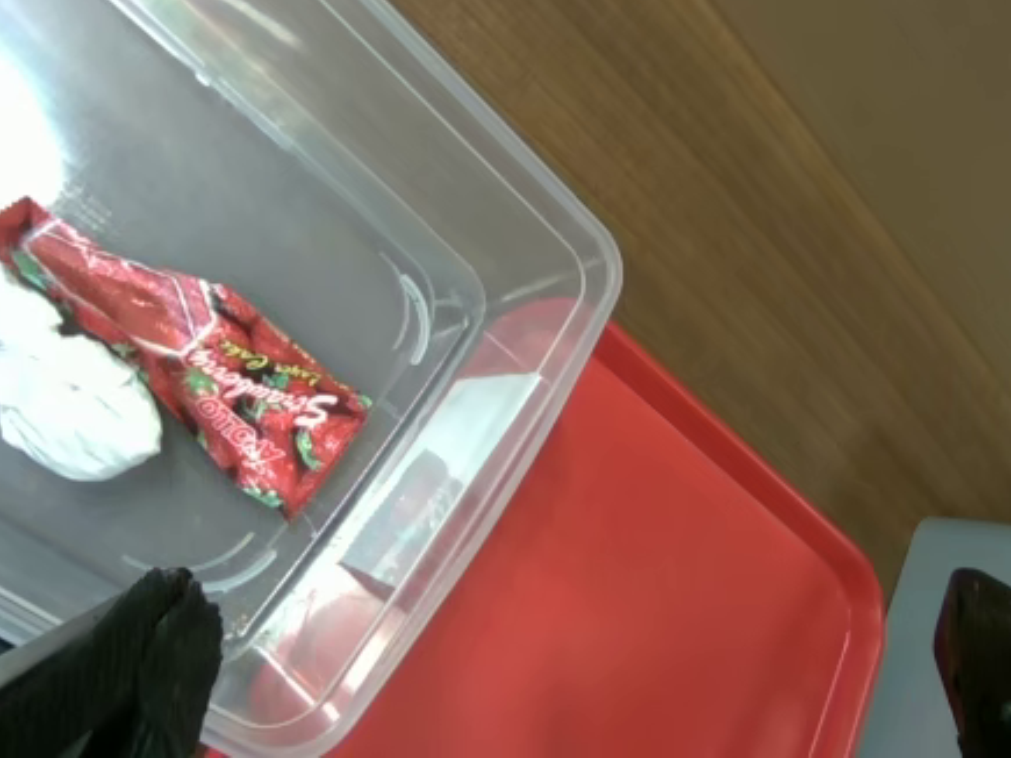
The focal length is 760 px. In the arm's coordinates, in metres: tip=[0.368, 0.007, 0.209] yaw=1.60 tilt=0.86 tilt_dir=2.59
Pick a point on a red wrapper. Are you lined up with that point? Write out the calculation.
Red wrapper: pixel (275, 417)
Going straight down, the gripper lands at: (250, 545)
Gap right in the image ≈ 0.002 m
Gap up in the image ≈ 0.045 m
Image right, in the arm's axes = (cos(yaw), sin(yaw)) = (cos(1.60), sin(1.60)) = (-0.029, 1.000)
Image up, in the arm's axes = (-sin(yaw), cos(yaw)) = (-1.000, -0.029)
Move = gap right · image right + gap up · image up = 0.002 · (-0.029, 1.000) + 0.045 · (-1.000, -0.029) = (-0.045, 0.001) m
New position = tip + move = (0.368, 0.007) + (-0.045, 0.001) = (0.323, 0.008) m
Distance to move = √((-0.045)² + 0.001²) = 0.045 m
Lined up (within 0.02 m)? 0.045 ≥ 0.02, so no
